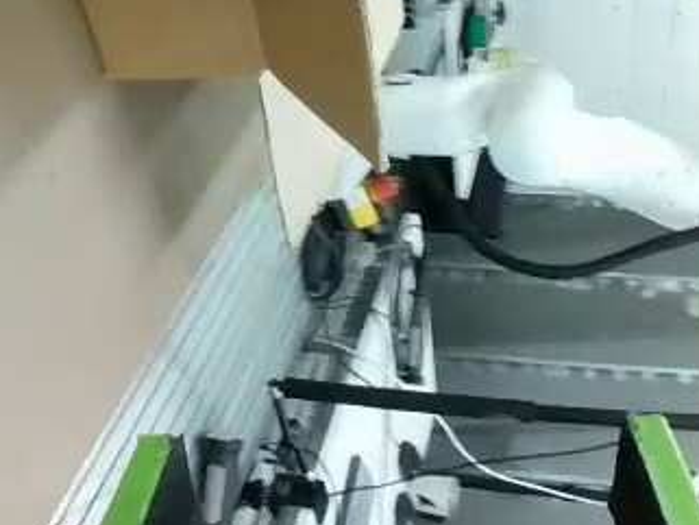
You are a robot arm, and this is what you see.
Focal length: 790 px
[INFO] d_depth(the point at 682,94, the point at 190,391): 2.53 meters
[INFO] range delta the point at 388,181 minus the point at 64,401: 0.82 meters
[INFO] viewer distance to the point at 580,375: 3.24 meters
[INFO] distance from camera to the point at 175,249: 0.53 meters
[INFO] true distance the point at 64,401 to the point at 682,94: 3.52 meters
